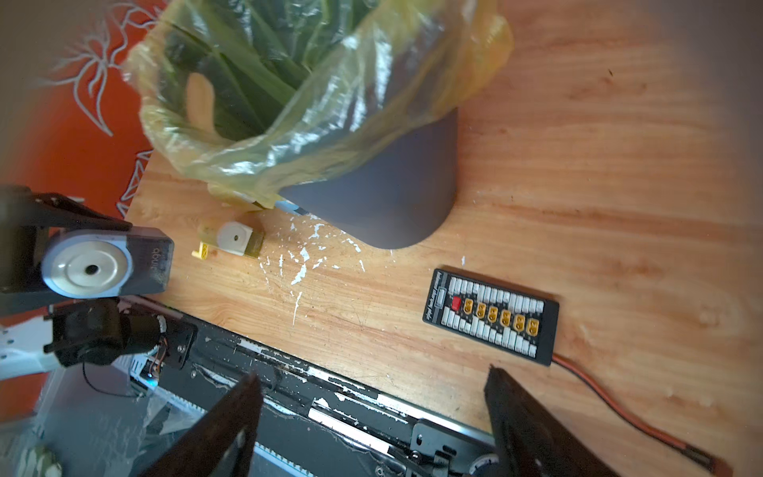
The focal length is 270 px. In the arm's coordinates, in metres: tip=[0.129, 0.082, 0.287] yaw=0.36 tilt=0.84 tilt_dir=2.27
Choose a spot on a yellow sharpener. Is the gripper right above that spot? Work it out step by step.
Yellow sharpener: at (234, 241)
Spot straight below the gripper: (448, 342)
Gap right in the picture ≈ -0.319 m
Gap up in the picture ≈ 0.138 m
Picture right, in the arm's axes = (cos(yaw), sin(yaw)) = (cos(0.36), sin(0.36)) = (0.936, 0.352)
Picture up, in the arm's axes = (-sin(yaw), cos(yaw)) = (-0.352, 0.936)
Move = gap right · picture right + gap up · picture up = -0.319 · (0.936, 0.352) + 0.138 · (-0.352, 0.936) = (-0.347, 0.017) m
Target = tip + move = (0.129, 0.082) + (-0.347, 0.017) = (-0.218, 0.099) m
Distance to move = √((-0.347)² + 0.017²) = 0.347 m
Lined up (within 0.02 m)? 0.347 ≥ 0.02, so no
